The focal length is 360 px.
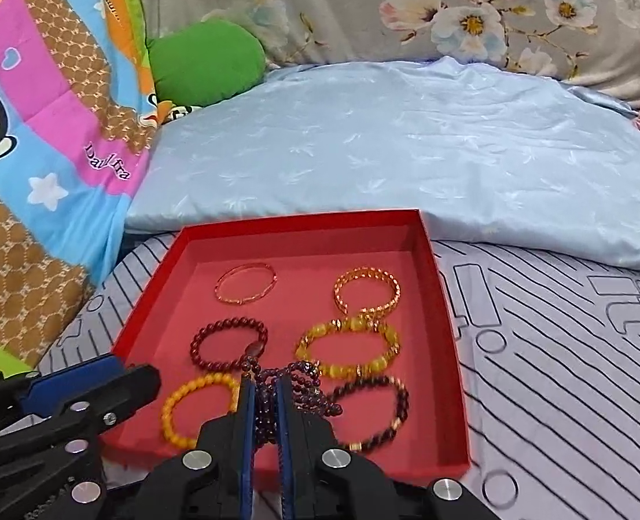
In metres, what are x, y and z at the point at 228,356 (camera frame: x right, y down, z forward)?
(-0.073, 0.078, 0.274)

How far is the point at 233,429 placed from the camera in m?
0.083

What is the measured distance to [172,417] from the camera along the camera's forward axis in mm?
231

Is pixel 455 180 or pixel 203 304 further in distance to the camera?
pixel 455 180

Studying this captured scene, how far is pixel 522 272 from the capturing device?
12.25 inches

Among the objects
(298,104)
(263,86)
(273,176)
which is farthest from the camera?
(263,86)

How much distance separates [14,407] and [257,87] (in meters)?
0.972

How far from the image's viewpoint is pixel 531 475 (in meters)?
0.169

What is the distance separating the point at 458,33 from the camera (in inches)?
32.36

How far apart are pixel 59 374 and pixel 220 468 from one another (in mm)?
107

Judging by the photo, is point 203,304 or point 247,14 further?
point 247,14

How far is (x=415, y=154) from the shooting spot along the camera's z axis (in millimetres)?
455

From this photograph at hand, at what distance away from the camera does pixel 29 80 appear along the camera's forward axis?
390mm

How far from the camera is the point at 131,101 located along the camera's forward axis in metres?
0.626

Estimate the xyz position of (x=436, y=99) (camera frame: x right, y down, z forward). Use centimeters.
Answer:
(25.0, -33.6, 67.4)

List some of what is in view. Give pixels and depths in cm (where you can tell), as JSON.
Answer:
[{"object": "red tray", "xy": [442, 317], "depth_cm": 23.4}, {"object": "dark purple bead strand", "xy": [298, 381]}, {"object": "orange bead bracelet", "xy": [195, 409]}]

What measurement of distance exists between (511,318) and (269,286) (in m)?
0.221

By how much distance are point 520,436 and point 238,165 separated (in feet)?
1.493
